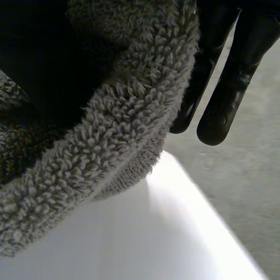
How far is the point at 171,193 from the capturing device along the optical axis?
0.929ft

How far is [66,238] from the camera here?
6.34 inches

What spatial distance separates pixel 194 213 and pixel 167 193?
0.041 metres

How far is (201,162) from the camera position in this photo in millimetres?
532

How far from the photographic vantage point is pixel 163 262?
16.6 centimetres

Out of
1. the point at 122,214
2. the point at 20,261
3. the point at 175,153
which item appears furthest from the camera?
the point at 175,153

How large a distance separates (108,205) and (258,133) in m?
0.441

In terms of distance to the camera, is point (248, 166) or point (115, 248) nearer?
point (115, 248)

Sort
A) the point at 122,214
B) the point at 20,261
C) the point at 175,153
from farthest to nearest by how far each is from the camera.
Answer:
the point at 175,153 > the point at 122,214 > the point at 20,261

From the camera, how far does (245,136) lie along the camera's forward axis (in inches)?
20.70

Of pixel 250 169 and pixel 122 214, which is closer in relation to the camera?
pixel 122 214

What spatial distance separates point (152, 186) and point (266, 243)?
20.32 inches

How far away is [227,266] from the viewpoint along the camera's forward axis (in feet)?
0.599

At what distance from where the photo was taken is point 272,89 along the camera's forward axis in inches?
19.75

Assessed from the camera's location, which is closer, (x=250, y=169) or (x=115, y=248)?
(x=115, y=248)

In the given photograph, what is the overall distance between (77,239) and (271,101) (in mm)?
507

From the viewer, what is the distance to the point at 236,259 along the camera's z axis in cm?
19.4

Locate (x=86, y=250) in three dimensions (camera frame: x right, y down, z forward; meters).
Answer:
(-0.037, 0.075, 0.156)

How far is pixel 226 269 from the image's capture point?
17.8cm

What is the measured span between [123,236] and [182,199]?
0.115m

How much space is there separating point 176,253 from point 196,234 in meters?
0.040

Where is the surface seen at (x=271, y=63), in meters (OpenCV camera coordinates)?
(0.280, -0.164, 0.485)

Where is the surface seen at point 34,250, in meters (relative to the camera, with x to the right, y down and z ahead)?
(-0.066, 0.069, 0.144)
